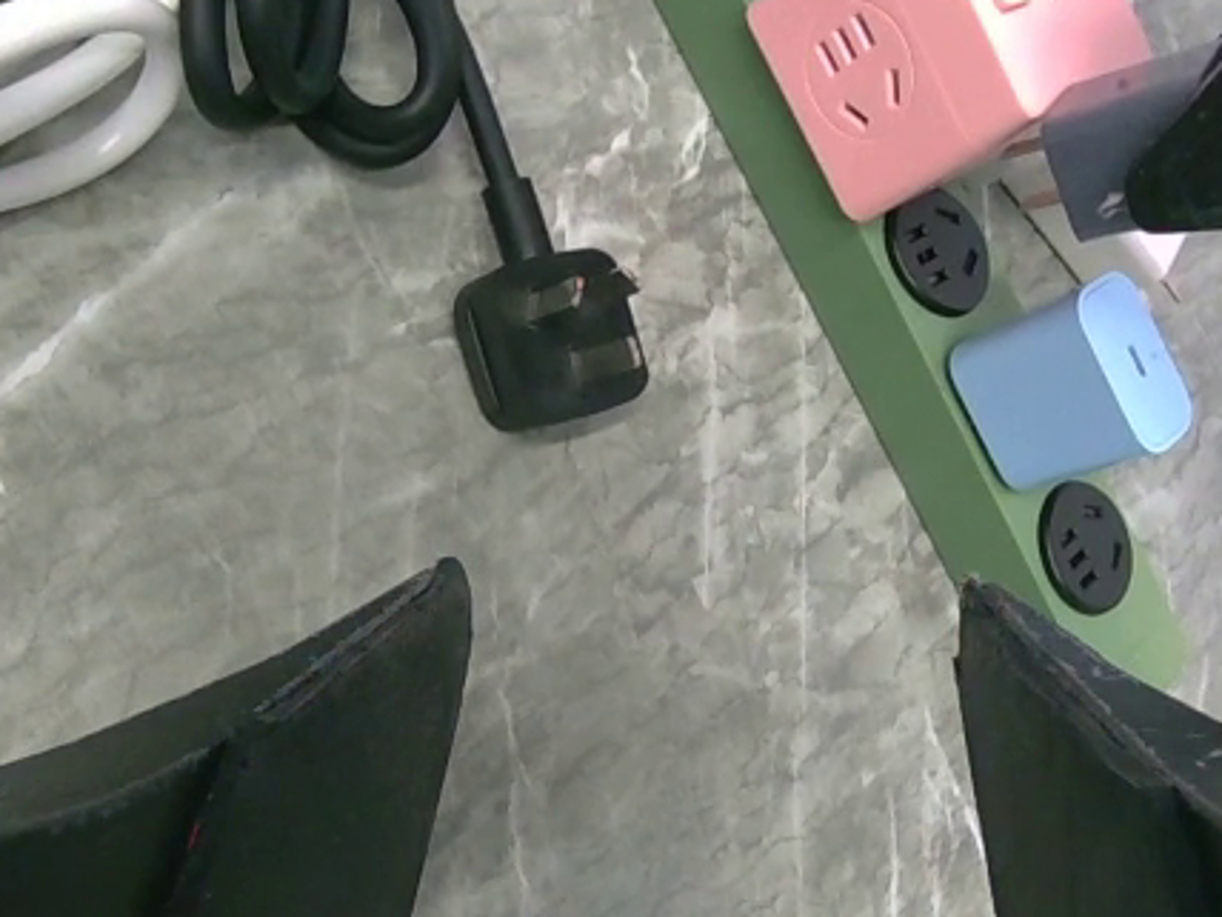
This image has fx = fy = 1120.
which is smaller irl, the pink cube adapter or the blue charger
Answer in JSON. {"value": "blue charger"}
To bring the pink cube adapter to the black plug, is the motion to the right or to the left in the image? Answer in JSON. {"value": "left"}
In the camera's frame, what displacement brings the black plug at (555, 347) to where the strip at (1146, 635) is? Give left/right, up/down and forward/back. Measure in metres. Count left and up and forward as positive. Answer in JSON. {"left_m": -0.151, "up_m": -0.072, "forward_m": 0.078}
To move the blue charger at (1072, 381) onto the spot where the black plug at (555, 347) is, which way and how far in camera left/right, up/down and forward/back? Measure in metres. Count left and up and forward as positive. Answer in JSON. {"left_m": 0.115, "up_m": 0.005, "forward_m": -0.027}
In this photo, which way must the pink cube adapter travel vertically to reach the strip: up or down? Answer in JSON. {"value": "down"}
